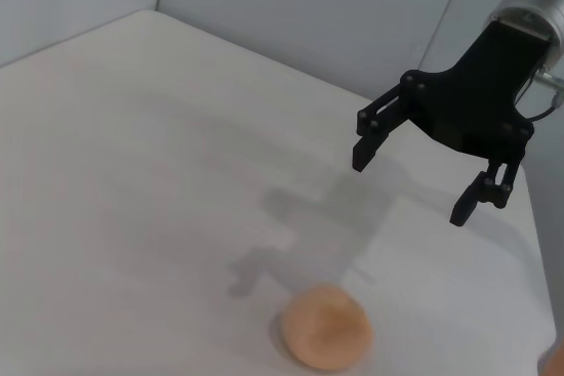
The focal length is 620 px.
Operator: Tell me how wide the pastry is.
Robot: Around 7.0cm across.
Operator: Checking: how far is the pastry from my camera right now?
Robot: Estimated at 45.7cm.
